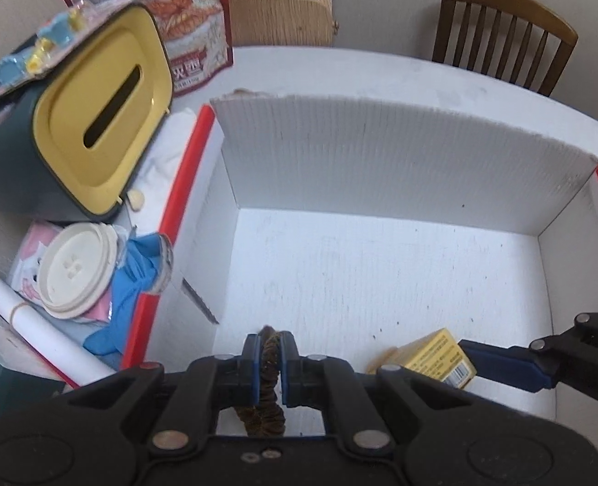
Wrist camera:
Prompt: Is the spot at (449, 272) further back in the scene than the spot at (483, 78)?
Response: no

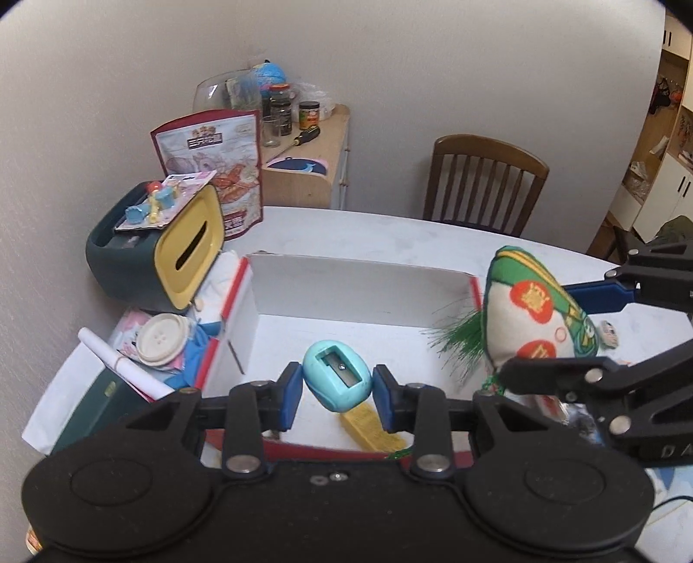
Prompt: Is the spot at (430, 105) further back in the scene than the spot at (149, 354)?
Response: yes

